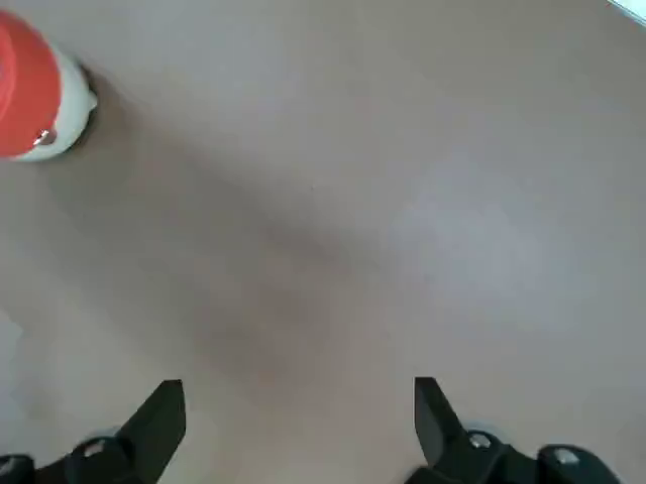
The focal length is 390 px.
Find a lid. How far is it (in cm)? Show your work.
Position in the image: (30, 81)
Edge pixels: (30, 27), (30, 150)
Size in the image = 150 − 27 = 123 px
Physical size ≈ 14.8 cm
Depth = focal length × physical size ÷ size in the image = 390 × 14.8 ÷ 123 = 46.9 cm
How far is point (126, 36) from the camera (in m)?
0.576
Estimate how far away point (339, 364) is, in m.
0.520
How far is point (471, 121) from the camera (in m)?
0.477
